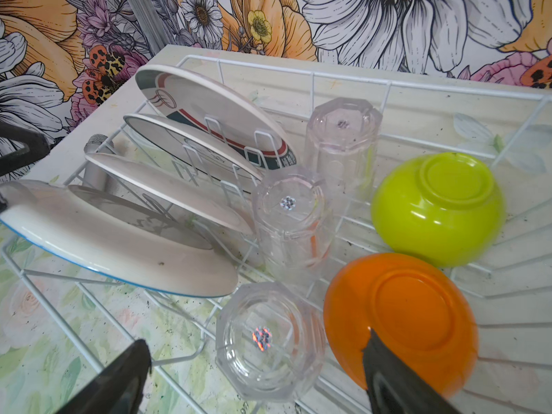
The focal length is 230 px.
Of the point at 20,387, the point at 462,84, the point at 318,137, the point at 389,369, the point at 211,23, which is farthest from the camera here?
the point at 211,23

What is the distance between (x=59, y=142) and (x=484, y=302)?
0.854 m

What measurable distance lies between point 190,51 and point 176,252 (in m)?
0.636

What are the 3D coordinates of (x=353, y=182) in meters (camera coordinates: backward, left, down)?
(-0.244, -0.076, -0.022)

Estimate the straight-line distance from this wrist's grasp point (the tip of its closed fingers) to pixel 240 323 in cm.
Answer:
6.3

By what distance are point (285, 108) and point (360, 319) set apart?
14.02 inches

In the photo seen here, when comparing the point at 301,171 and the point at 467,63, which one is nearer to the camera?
the point at 301,171

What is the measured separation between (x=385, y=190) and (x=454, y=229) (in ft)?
0.208

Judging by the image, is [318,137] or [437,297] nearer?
[437,297]

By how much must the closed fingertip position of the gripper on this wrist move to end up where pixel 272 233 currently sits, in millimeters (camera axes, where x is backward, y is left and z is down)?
(-95, -6, -35)

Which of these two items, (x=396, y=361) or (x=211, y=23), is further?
(x=211, y=23)

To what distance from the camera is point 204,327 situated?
0.247 metres

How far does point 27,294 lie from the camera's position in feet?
1.026

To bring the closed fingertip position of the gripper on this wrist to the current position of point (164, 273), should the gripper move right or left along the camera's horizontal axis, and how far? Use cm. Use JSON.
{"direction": "left", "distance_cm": 6.2}

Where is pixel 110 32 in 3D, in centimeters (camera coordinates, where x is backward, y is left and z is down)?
(-58.5, 43.1, -42.1)

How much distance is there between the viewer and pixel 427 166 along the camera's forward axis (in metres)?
0.225

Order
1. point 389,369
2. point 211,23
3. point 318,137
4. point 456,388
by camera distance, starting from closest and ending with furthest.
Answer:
point 389,369
point 456,388
point 318,137
point 211,23

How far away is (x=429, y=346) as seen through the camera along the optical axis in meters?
0.159

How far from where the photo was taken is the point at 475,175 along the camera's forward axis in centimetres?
21.5

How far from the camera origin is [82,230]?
0.126 m

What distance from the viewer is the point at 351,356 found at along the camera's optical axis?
0.173 m

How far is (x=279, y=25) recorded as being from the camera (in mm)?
498

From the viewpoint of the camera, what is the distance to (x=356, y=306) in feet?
0.597

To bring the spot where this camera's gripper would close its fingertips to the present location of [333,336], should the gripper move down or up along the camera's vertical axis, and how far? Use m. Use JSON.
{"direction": "down", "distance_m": 0.041}

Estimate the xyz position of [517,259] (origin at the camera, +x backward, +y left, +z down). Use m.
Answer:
(-0.254, -0.240, 0.050)

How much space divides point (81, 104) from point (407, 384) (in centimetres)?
80.0

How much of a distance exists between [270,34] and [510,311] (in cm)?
57.6
